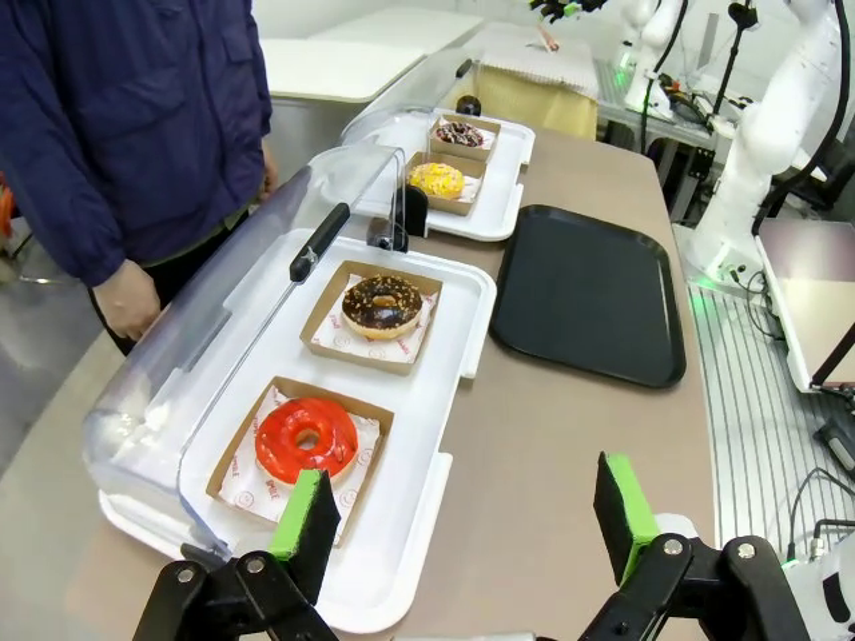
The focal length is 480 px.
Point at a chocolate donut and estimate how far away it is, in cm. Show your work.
Position in the image: (464, 134)
Edges: (437, 129), (482, 137)
Size in pixels = √((482 - 437)² + (137 - 129)²) = 46 px
Physical size ≈ 9.0 cm
Distance = focal length · physical size / size in pixels = 480 · 9.0 / 46 = 93.9 cm
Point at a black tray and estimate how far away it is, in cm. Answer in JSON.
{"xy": [585, 301], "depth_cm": 64.5}
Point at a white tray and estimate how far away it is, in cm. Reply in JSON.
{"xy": [376, 568], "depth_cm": 37.5}
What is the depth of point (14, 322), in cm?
153.1
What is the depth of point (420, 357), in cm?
54.3
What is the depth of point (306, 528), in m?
0.112
